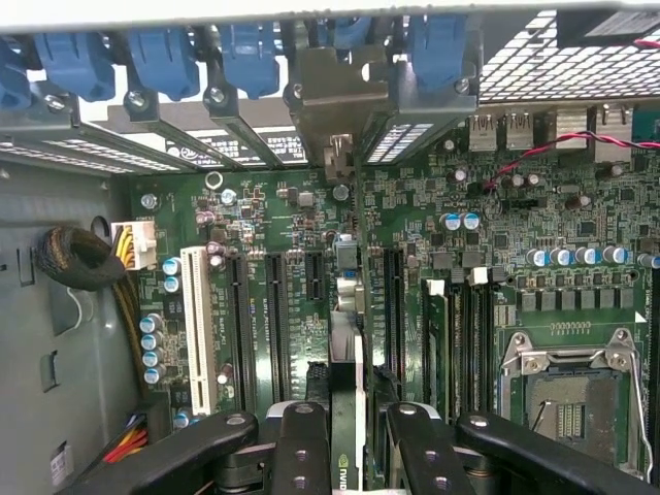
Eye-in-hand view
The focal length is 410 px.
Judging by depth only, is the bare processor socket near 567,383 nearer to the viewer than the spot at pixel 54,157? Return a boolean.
False
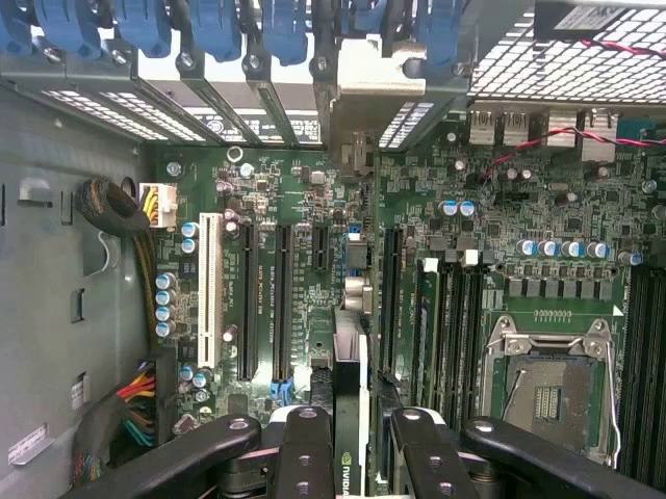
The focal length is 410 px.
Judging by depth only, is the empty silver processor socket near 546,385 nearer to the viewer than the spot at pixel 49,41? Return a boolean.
False
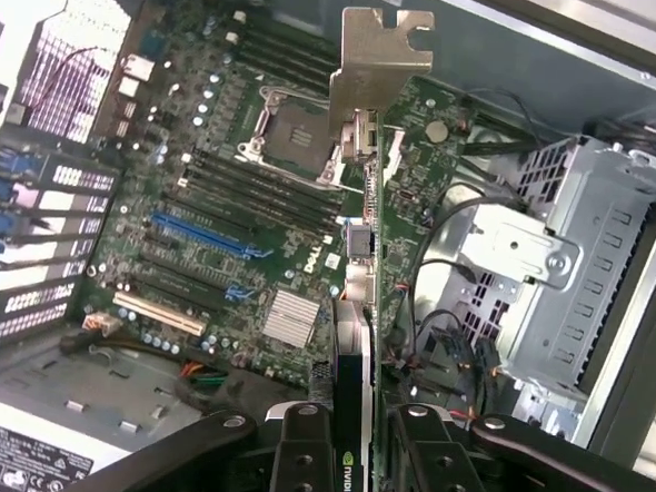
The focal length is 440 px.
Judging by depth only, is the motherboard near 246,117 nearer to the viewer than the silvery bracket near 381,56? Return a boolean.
False
